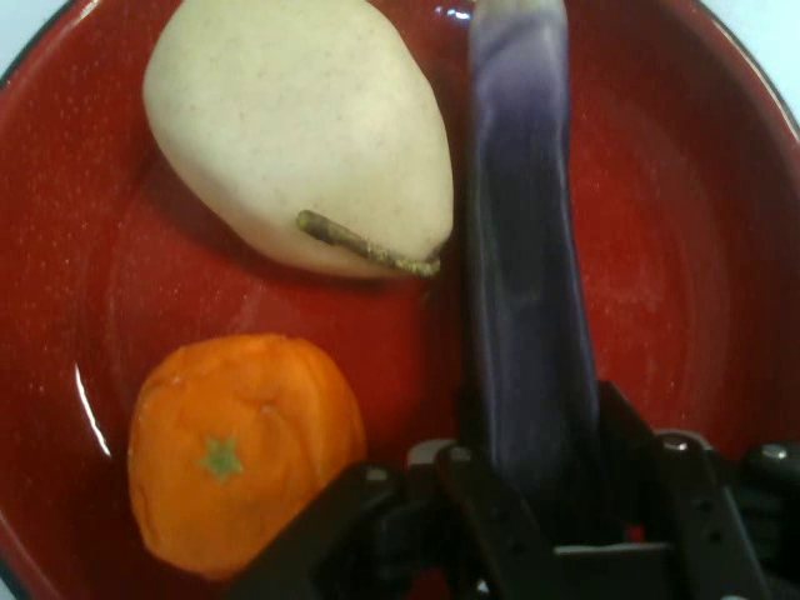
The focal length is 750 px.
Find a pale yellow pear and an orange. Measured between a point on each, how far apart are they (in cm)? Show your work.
Pale yellow pear: pixel (300, 136), depth: about 18.2 cm
Orange: pixel (244, 450), depth: about 17.2 cm
Gap across the image: about 7.5 cm
Depth gap = 18.2 - 17.2 = 1.0 cm
Total distance = sqrt(gap across the image^2 + depth gap^2) = sqrt(7.5^2 + 1.0^2) = 7.6 cm
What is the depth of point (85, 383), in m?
0.219
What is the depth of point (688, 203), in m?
0.242
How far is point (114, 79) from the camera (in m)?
0.228
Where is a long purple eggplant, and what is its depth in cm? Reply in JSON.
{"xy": [533, 249], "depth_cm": 18.5}
